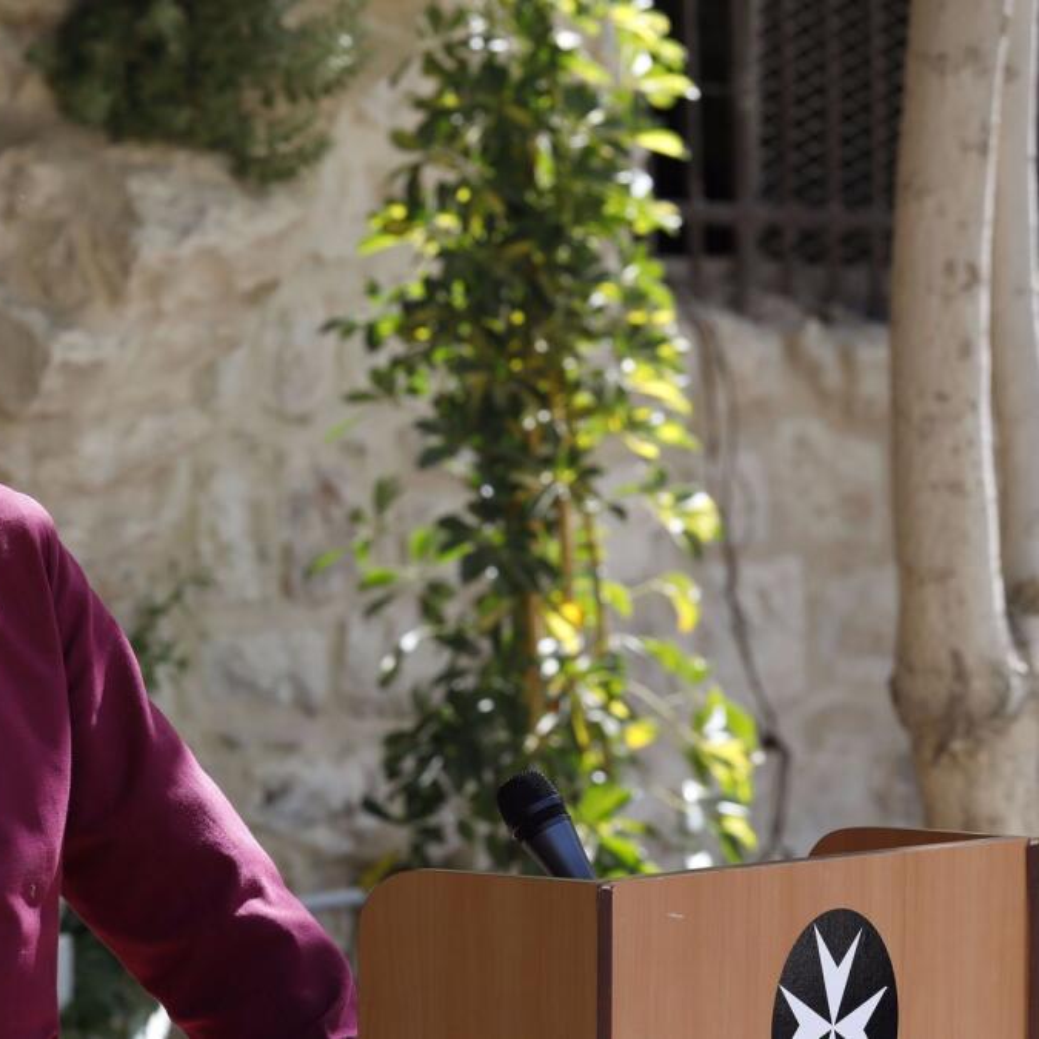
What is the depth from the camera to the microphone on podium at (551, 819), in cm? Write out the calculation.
Opposite edges: (519, 773), (573, 879)
True size across the view: about 7.2 cm
Apparent size = sqrt((573 - 519)^2 + (879 - 773)^2) = 119 px
Focal length: about 16730 px
Depth = focal length * true size / apparent size = 16730 * 7.2 / 119 = 1012.2 cm
